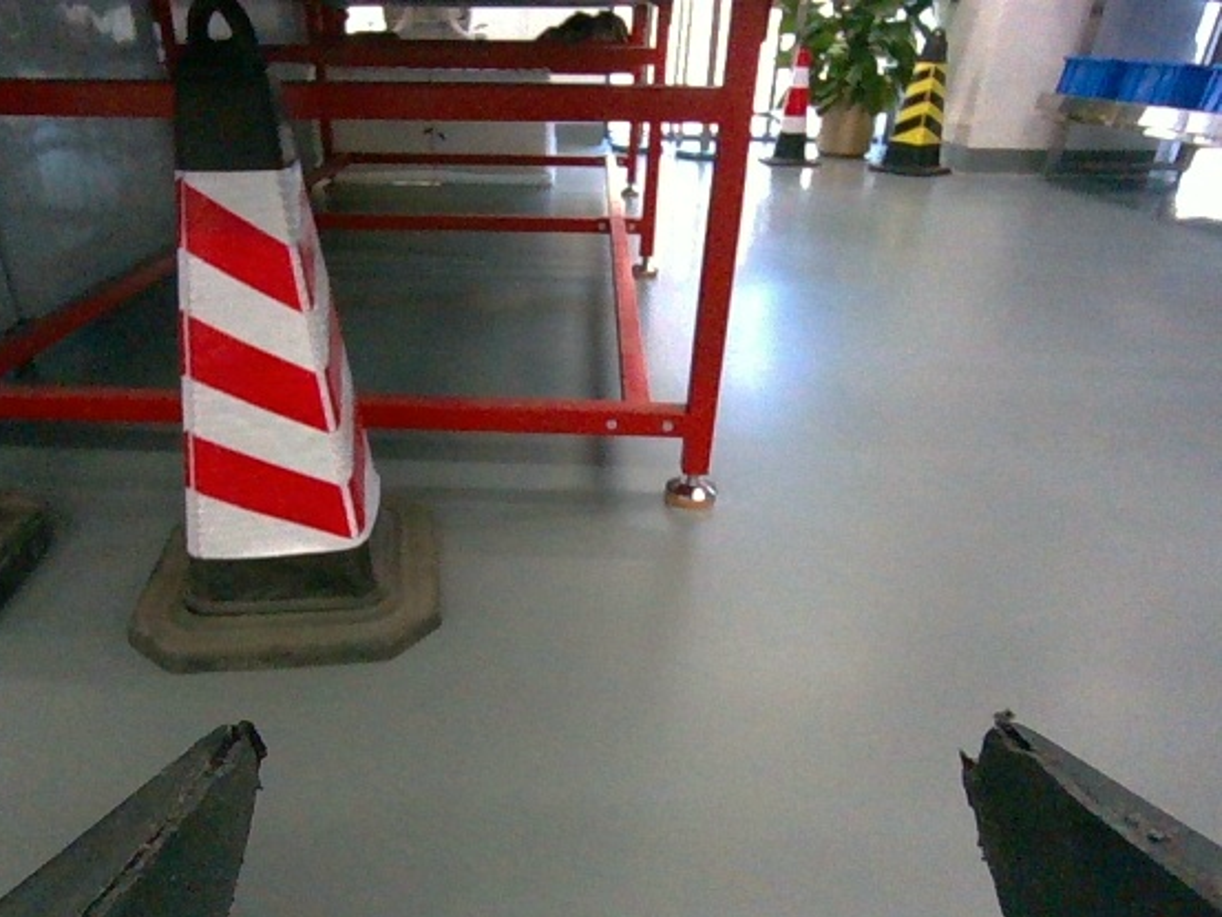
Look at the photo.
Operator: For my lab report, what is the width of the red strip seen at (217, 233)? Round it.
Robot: about 2 inches
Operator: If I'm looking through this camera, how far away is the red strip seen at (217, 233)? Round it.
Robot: about 35 inches
